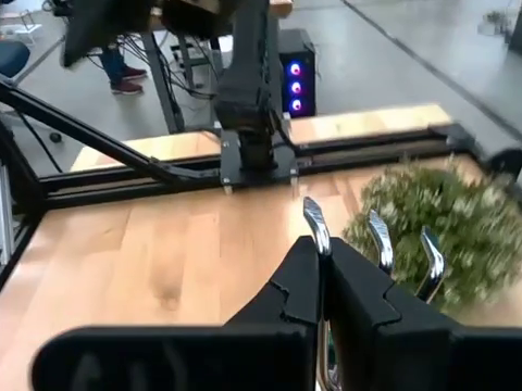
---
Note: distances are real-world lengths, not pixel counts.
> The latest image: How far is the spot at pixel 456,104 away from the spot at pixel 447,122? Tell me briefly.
About 199.8 cm, straight-line.
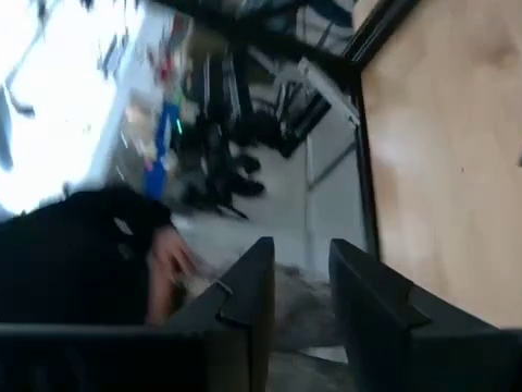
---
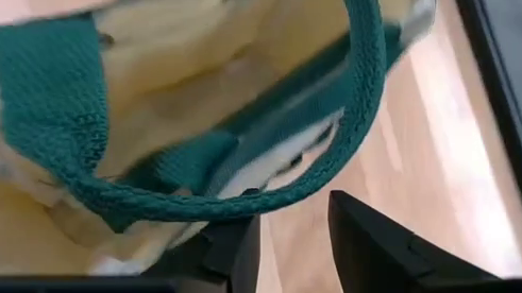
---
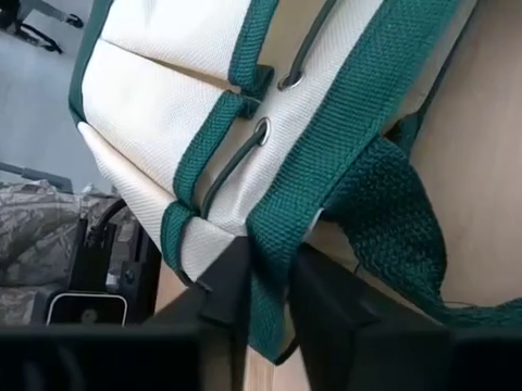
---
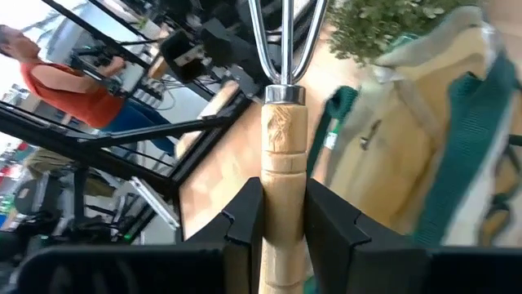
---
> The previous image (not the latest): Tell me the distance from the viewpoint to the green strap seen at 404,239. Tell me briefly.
Maybe 10.0 cm.
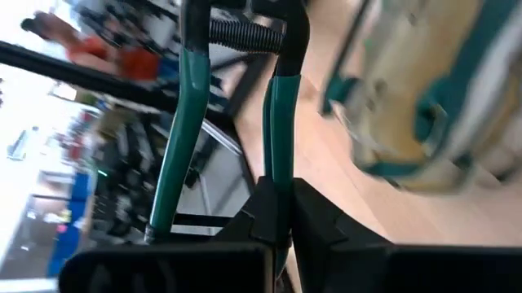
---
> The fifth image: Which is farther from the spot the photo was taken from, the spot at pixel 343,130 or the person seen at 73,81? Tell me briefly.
The person seen at 73,81 is farther.
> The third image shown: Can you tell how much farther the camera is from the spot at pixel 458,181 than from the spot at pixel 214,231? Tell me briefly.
Roughly 26.0 cm farther from the camera.
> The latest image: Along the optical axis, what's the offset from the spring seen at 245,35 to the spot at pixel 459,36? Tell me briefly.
The gap is 7.6 cm.
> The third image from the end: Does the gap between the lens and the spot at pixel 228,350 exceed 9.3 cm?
no
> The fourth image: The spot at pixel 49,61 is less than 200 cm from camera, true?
no
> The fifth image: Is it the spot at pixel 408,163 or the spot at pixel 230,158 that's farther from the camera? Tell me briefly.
Looks like the spot at pixel 230,158.
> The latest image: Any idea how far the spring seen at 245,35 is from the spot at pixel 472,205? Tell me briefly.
Just about 27.8 cm.
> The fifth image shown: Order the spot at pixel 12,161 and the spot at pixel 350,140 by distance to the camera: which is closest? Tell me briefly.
The spot at pixel 350,140, by the look of it.
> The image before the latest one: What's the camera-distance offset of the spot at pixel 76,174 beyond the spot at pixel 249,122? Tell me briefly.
That's about 24.4 cm.
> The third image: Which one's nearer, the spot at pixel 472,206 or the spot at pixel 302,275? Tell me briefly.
Going with the spot at pixel 302,275.
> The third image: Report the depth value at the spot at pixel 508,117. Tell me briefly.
The spot at pixel 508,117 sits about 38.6 cm away.
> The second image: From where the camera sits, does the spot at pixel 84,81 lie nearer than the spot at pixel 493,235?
no
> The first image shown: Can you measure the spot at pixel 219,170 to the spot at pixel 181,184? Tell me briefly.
6.4 cm or so.
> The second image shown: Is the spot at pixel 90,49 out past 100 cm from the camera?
yes
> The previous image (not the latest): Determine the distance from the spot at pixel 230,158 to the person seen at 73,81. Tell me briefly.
Around 163.3 cm, point to point.
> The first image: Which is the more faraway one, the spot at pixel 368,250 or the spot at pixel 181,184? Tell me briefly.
That's the spot at pixel 181,184.
